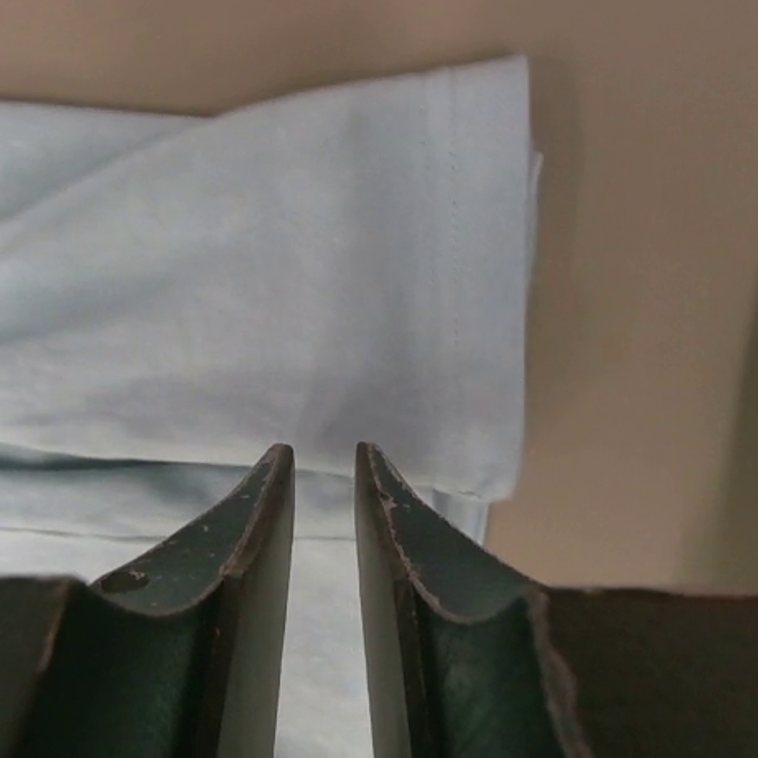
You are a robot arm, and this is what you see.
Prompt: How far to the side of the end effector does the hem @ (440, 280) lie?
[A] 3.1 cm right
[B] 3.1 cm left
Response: [A] 3.1 cm right

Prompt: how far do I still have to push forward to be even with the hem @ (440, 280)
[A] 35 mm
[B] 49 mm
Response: [B] 49 mm

